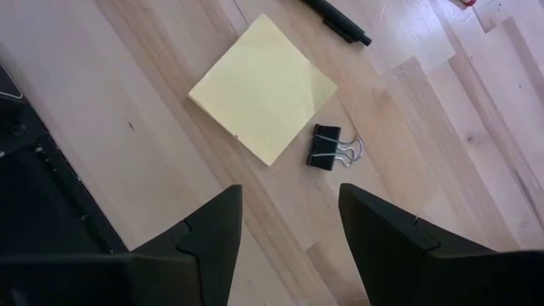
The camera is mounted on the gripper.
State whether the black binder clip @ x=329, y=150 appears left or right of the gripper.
Right
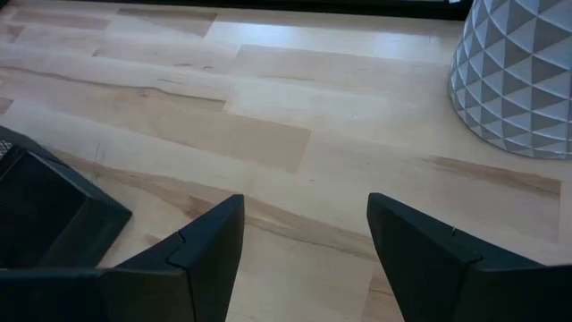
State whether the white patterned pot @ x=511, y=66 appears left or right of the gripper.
Right
